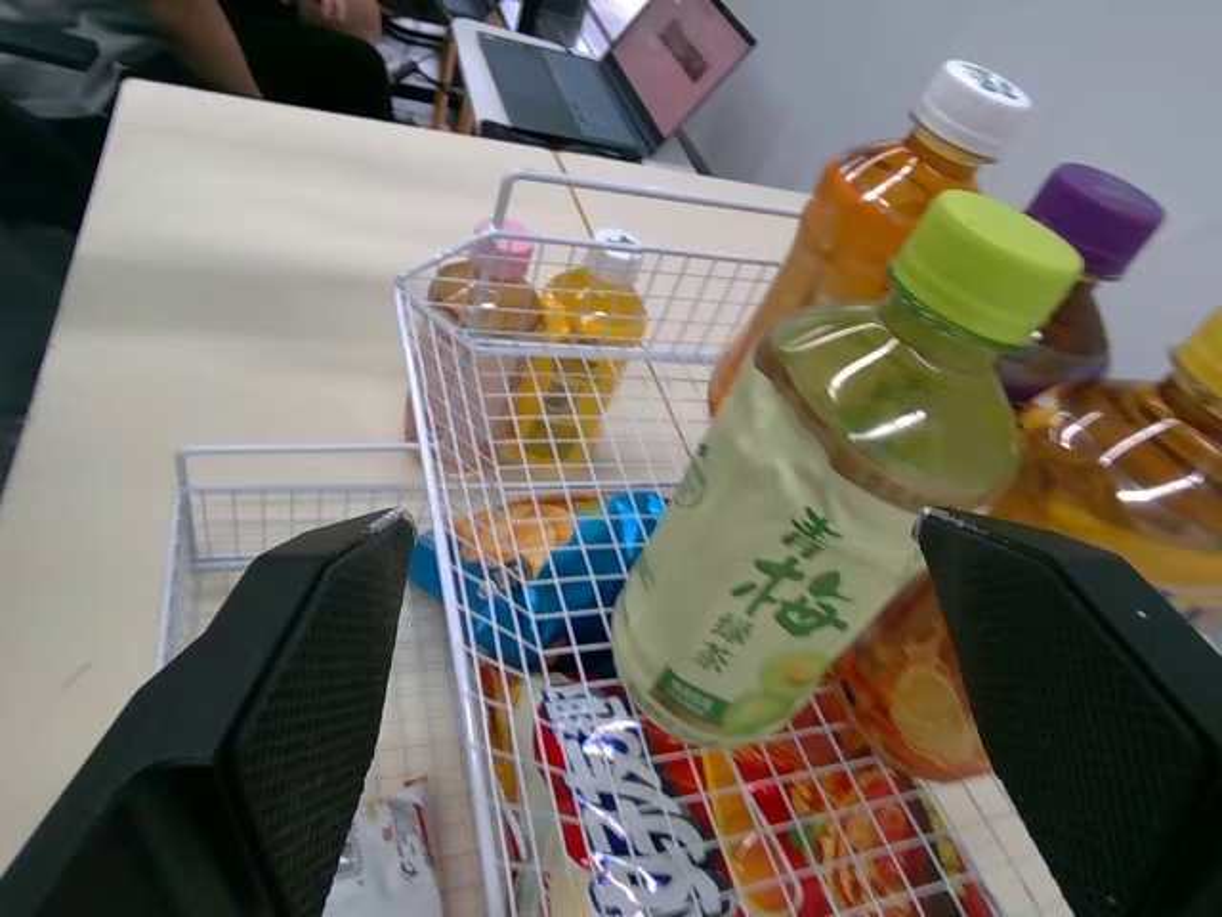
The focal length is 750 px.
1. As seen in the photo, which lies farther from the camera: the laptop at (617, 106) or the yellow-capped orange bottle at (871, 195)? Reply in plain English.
That's the laptop.
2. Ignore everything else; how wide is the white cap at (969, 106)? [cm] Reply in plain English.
Roughly 2.9 cm.
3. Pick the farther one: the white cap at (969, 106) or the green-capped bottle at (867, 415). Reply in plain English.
The white cap, by depth.
